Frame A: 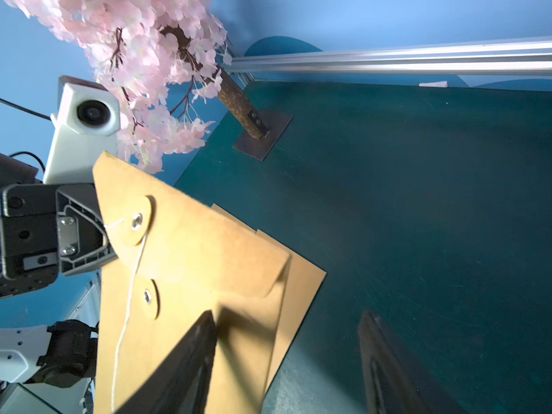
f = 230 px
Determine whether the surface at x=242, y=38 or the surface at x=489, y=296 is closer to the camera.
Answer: the surface at x=489, y=296
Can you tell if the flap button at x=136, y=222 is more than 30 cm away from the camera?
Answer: no
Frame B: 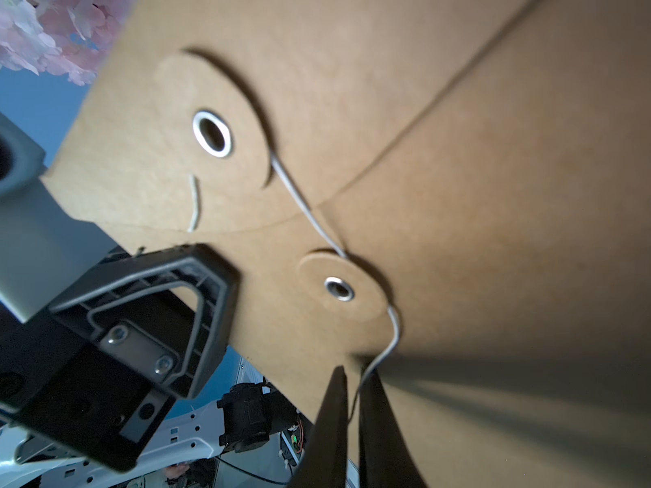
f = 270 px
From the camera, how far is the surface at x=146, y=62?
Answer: about 5.1 cm
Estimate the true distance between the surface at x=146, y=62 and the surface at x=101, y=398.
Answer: about 12.5 cm
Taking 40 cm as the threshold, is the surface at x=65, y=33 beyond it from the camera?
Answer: no
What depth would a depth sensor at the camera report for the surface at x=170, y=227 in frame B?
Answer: about 8.1 cm
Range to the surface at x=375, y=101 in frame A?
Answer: about 48.2 cm
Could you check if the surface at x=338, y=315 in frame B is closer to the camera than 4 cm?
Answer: no
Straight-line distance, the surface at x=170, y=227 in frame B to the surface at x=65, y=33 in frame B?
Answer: about 31.0 cm
